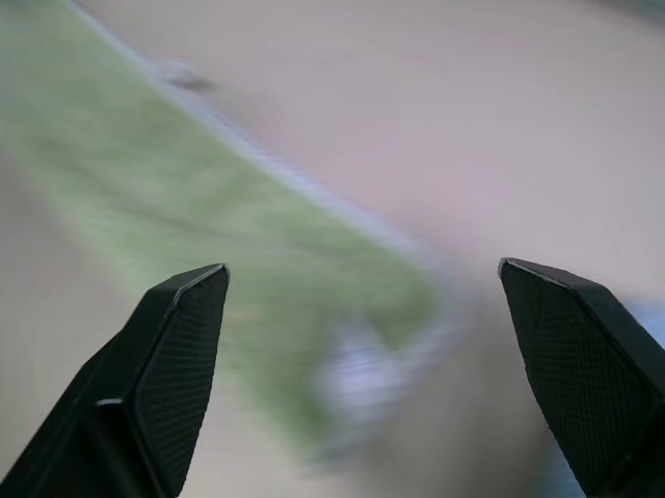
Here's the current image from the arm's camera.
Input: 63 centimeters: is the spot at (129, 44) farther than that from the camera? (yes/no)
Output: no
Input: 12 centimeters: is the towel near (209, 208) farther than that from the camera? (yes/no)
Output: yes
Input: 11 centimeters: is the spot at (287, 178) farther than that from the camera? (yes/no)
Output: yes
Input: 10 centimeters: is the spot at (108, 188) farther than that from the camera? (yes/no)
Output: yes
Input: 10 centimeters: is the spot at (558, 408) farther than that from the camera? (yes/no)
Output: no
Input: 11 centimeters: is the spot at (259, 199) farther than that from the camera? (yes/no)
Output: yes
